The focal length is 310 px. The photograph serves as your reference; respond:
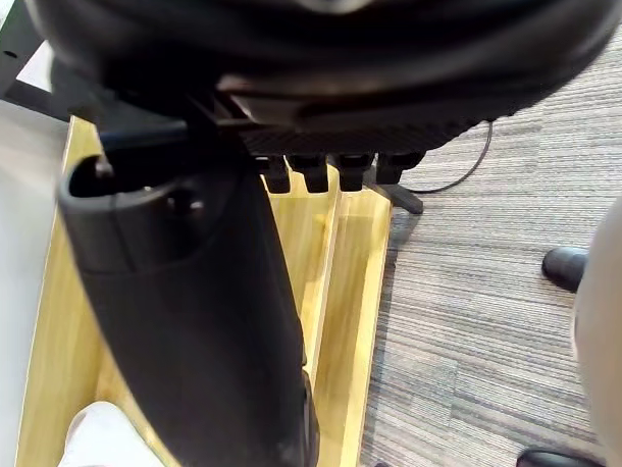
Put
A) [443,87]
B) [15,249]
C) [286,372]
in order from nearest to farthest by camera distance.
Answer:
[443,87], [286,372], [15,249]

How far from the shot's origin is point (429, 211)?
608 millimetres

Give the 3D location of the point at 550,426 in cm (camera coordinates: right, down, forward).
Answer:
(36.9, 29.9, 45.5)

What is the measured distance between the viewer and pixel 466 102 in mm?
52

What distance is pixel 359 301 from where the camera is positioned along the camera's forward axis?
556mm

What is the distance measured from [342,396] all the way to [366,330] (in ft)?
0.400

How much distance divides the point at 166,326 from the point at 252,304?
0.056 ft

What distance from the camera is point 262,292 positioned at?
0.069 metres

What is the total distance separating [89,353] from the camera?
37.5 centimetres

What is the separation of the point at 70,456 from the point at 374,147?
39.8 cm

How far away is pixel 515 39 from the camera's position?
0.139 feet

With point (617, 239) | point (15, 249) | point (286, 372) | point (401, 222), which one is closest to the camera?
point (286, 372)

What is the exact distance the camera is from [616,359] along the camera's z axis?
0.137 meters

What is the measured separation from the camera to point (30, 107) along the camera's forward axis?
341 mm

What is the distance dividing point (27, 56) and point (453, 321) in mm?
662

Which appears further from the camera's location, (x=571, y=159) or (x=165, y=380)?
(x=571, y=159)

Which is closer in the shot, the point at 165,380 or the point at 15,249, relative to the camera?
the point at 165,380

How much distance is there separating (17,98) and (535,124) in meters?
0.734

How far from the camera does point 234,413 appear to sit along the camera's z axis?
7.0 cm

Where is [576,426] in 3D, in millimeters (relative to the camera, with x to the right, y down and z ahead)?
(396, 288, 435)

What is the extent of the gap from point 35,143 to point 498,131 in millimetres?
697

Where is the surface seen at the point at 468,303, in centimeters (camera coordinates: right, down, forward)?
(28.6, 12.6, 54.5)
